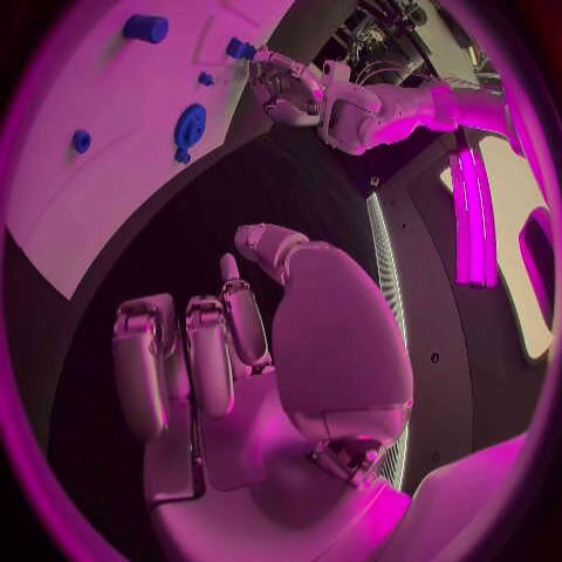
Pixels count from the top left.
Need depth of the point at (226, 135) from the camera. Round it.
Approx. 33 centimeters.
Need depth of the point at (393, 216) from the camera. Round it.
Approx. 176 centimeters.
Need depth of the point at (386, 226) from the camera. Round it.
Approx. 181 centimeters.
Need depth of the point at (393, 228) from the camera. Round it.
Approx. 168 centimeters.
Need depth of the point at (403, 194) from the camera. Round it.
Approx. 171 centimeters.
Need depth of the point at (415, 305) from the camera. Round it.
Approx. 113 centimeters.
